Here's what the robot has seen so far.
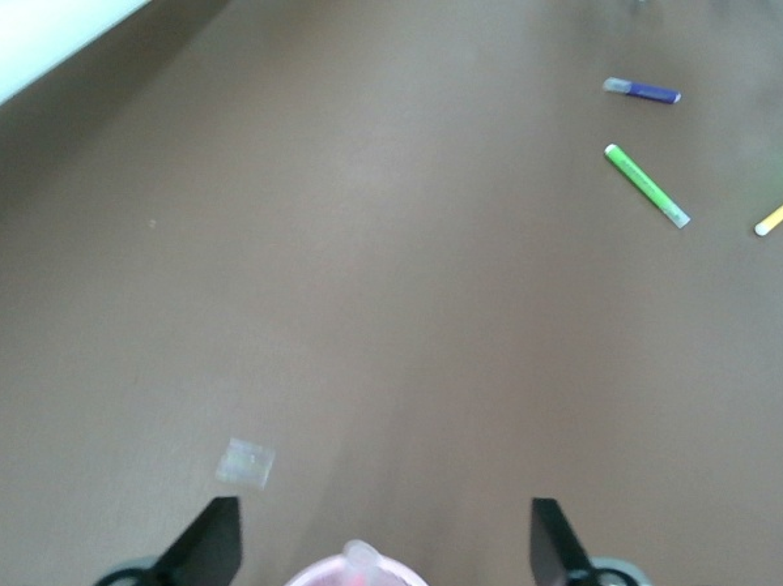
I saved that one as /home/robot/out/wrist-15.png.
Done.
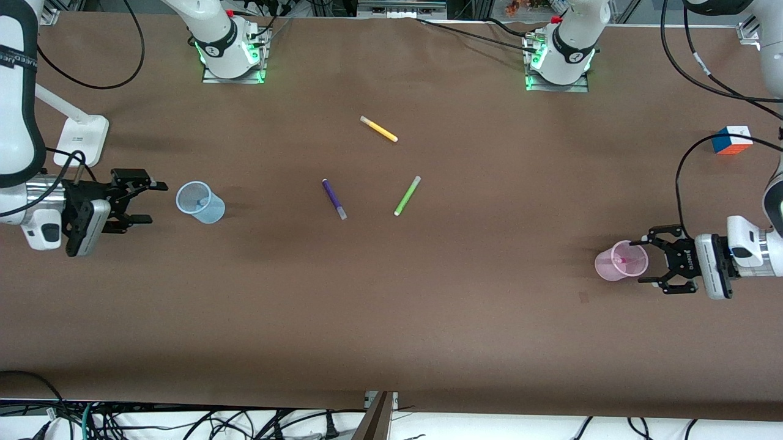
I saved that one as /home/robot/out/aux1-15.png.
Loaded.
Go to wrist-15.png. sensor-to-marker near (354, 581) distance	26.1cm
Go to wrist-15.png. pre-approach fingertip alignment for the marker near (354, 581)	left by 2.3cm, down by 8.2cm
